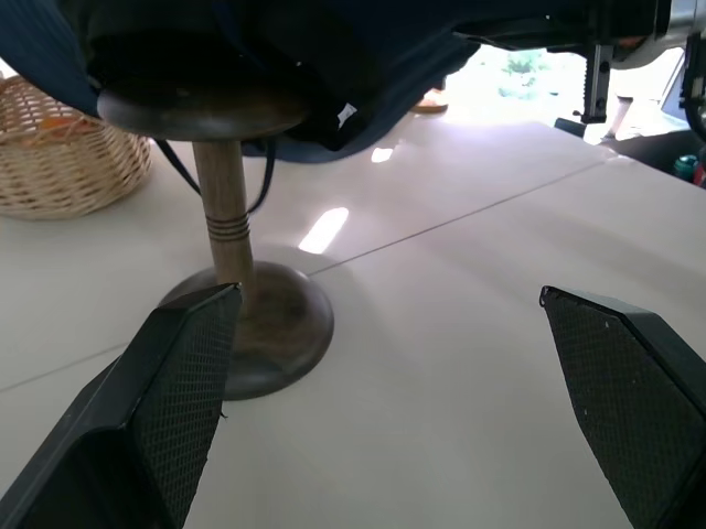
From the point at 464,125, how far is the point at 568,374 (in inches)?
29.68

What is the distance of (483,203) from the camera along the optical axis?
1.782ft

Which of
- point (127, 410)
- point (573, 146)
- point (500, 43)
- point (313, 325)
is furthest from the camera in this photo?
point (573, 146)

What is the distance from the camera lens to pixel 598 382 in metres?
0.080

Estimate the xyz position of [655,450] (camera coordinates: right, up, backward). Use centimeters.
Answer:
(4.6, -2.8, -6.6)

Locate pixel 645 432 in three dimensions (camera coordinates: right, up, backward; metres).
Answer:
(0.046, -0.026, -0.068)

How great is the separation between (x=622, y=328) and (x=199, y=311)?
7.4cm

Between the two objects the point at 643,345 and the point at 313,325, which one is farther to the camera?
the point at 313,325

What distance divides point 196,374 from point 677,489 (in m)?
0.077

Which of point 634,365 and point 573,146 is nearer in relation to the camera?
point 634,365

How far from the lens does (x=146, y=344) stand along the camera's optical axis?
0.069 m

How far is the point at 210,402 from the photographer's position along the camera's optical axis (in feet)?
0.264

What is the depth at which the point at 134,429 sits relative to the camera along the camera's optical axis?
0.187ft

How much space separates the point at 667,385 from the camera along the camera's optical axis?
64 millimetres

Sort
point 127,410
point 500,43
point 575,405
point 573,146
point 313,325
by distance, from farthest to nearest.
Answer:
point 573,146
point 313,325
point 500,43
point 575,405
point 127,410

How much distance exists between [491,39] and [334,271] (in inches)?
9.27

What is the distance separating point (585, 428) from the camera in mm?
85

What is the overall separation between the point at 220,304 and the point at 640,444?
0.258ft

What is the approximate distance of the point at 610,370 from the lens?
7.7cm

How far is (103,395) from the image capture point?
6.0 cm

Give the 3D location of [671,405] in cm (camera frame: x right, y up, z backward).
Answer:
(4.7, -2.0, -6.3)

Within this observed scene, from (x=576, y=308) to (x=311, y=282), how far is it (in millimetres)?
315
